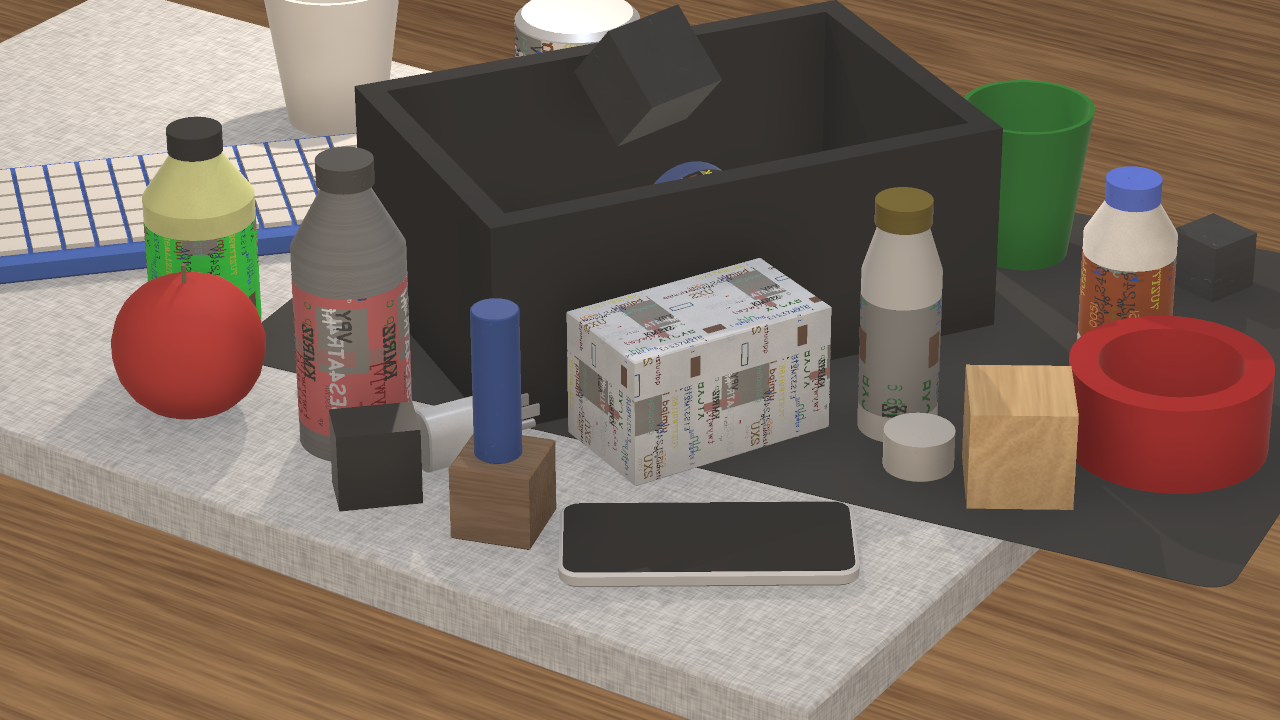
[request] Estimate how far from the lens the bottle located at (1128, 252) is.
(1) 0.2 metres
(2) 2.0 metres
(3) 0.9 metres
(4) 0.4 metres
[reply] (2) 2.0 metres
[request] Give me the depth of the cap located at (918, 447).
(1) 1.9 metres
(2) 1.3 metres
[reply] (1) 1.9 metres
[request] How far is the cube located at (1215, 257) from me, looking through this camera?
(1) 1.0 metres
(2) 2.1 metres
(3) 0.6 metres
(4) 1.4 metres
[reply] (2) 2.1 metres
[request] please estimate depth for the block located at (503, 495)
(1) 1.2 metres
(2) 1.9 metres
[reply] (2) 1.9 metres
